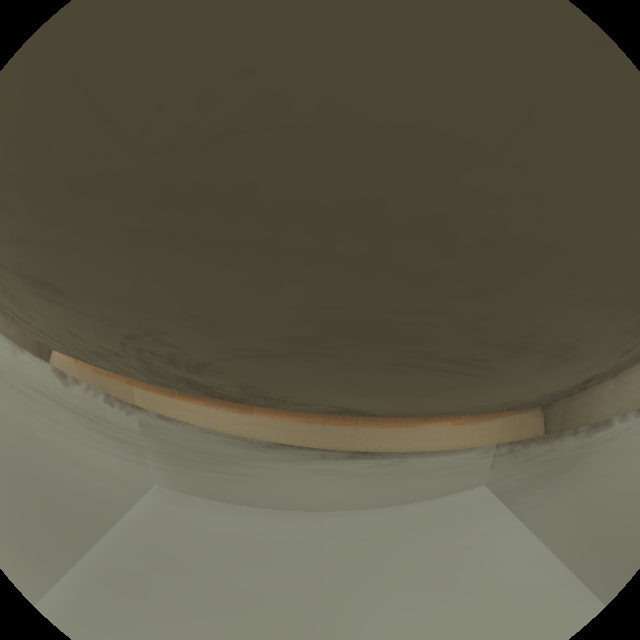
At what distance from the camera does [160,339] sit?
1.245 ft

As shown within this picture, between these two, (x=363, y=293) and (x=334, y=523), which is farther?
(x=363, y=293)

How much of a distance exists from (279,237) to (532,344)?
35.1 cm

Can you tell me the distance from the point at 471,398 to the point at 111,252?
0.81m

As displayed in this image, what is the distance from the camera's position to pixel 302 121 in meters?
0.08

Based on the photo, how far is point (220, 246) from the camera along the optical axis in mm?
164

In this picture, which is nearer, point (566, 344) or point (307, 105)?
point (307, 105)

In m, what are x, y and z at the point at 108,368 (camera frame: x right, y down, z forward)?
(-1.341, 0.308, 1.117)

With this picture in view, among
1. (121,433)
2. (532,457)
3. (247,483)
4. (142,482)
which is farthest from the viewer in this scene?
(532,457)

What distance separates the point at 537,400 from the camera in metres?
0.68

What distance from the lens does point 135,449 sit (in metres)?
0.14

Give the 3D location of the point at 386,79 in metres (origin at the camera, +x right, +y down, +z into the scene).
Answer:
(0.027, -0.097, 0.062)

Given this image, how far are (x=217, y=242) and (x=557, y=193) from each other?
0.751 ft

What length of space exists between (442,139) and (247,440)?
0.91 meters

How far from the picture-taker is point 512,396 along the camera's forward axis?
572 mm

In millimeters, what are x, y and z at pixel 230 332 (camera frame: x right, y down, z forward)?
(-118, 16, 306)

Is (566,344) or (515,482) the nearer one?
(515,482)

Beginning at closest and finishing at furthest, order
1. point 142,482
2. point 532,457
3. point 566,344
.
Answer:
point 142,482 → point 532,457 → point 566,344

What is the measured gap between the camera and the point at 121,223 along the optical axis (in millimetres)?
139

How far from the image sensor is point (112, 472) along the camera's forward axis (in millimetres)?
72

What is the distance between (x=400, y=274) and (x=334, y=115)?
0.12m

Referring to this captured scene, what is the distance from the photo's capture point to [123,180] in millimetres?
105

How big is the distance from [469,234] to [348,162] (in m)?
0.09
